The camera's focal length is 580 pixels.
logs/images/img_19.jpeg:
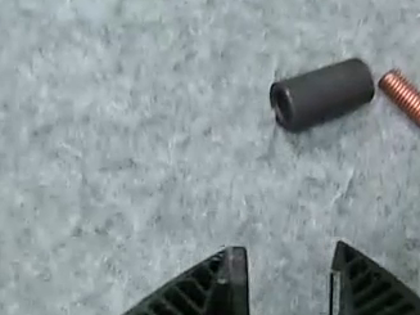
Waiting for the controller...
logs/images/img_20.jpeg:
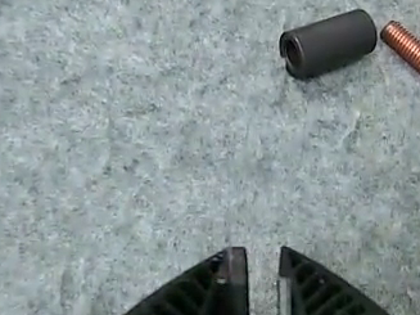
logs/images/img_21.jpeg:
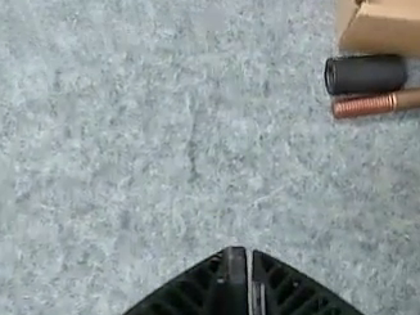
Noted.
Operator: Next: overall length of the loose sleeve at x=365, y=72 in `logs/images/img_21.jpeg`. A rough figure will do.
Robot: It's about 4 centimetres long.
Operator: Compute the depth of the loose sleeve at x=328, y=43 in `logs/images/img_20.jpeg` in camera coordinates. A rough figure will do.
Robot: It's roughly 22 centimetres from the lens.
